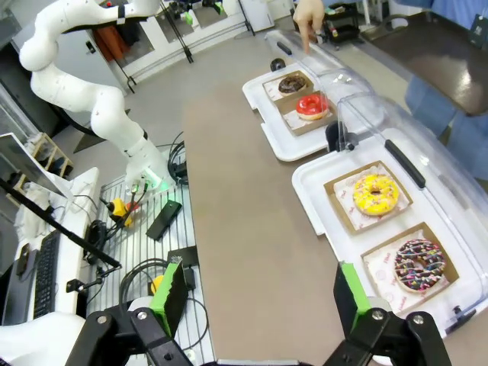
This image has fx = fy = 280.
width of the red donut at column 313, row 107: 86 millimeters
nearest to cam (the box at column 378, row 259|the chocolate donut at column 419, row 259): the chocolate donut
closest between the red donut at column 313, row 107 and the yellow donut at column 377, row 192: the yellow donut
